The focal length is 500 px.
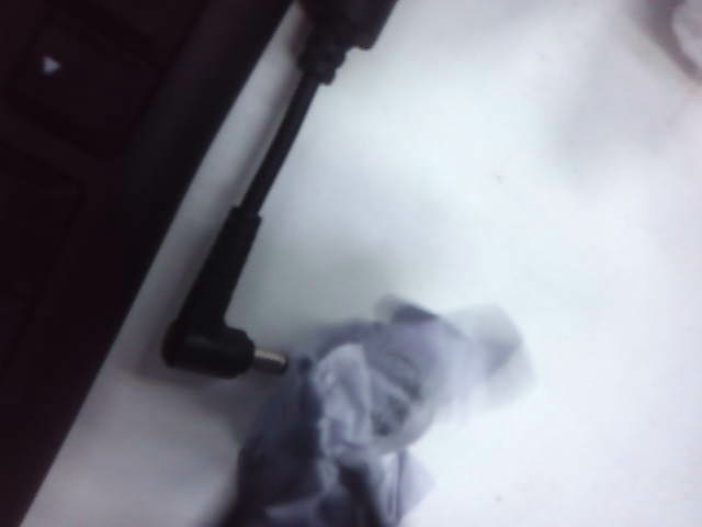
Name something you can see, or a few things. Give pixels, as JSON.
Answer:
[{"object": "black cable plug", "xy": [214, 349]}]

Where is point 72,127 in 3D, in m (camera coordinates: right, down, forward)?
(-0.048, -0.023, 0.083)

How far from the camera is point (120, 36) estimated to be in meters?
0.08

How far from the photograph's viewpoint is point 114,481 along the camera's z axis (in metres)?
0.11

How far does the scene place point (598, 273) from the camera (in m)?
0.12

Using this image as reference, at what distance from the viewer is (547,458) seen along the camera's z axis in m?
0.13

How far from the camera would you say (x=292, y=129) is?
102 mm

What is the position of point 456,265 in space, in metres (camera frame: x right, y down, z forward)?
(0.023, 0.000, 0.117)

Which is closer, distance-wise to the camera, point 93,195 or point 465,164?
point 93,195

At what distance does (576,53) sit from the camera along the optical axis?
11.4 centimetres

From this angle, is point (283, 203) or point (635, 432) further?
point (635, 432)

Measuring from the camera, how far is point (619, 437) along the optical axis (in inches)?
5.18

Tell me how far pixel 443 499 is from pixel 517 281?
0.190 feet

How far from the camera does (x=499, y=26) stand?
110 millimetres

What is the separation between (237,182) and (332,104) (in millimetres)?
27

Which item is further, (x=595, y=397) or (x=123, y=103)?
(x=595, y=397)
